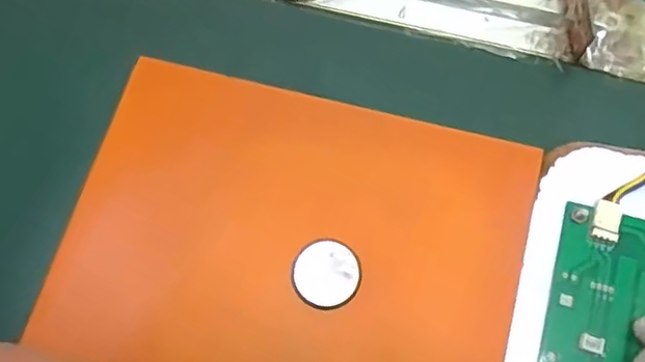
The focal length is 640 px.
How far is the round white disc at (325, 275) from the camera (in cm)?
27.8
